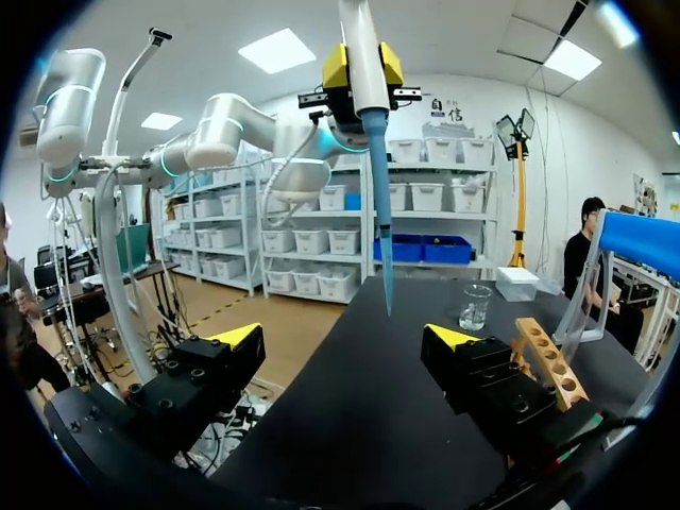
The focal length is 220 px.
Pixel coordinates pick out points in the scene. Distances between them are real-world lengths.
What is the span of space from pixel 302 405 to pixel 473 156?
6.589 feet

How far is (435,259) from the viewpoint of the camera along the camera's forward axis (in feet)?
5.731

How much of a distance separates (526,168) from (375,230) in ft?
6.165

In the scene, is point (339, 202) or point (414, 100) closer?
point (414, 100)

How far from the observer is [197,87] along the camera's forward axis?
72.01 inches

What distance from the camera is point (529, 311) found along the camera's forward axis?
405 millimetres

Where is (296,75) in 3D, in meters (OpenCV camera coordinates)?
(-0.572, -2.078, 2.074)

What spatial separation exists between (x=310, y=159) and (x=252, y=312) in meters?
2.037

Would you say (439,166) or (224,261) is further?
(224,261)

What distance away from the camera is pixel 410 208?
1918mm

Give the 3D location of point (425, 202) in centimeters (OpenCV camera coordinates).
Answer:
(67.7, -38.4, 176.4)

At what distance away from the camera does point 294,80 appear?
217.2cm

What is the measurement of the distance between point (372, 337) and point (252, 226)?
2547mm

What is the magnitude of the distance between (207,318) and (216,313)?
122mm

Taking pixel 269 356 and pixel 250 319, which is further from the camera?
pixel 250 319

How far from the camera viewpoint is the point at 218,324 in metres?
1.766

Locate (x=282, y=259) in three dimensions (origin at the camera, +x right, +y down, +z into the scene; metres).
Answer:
(-0.753, 0.138, 2.641)

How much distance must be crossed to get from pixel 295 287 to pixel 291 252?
0.377 meters

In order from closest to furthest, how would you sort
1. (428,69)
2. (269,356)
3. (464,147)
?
(269,356), (464,147), (428,69)

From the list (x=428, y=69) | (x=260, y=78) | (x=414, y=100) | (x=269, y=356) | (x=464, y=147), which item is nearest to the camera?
(x=414, y=100)

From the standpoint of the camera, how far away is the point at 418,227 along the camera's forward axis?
2.319m

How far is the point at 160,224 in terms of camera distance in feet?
10.411

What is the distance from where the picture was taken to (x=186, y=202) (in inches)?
117.71
